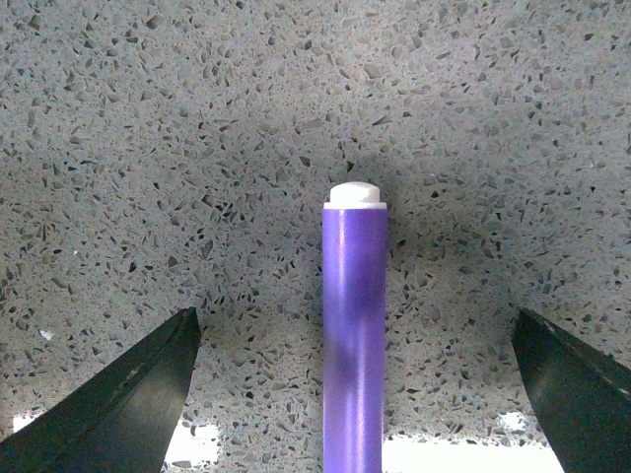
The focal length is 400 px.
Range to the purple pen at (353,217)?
around 0.089 m

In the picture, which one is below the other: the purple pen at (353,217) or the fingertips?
the fingertips

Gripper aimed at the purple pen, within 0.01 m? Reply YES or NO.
NO

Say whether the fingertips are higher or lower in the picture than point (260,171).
lower

